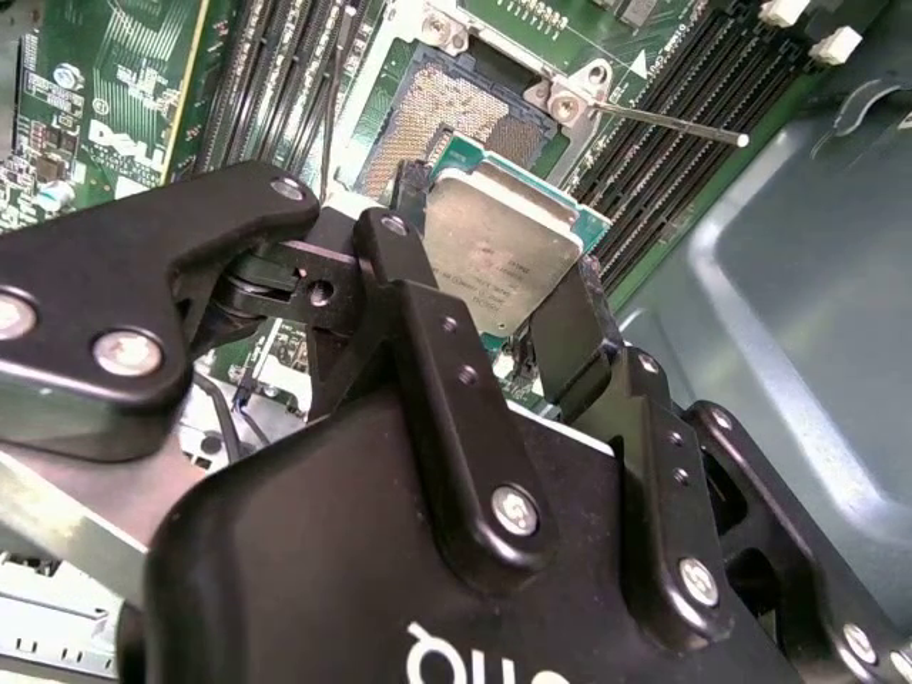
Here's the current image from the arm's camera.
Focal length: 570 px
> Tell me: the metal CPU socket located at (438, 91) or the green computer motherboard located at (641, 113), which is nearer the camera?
green computer motherboard
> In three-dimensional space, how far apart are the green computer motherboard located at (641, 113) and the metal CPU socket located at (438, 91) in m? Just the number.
0.064
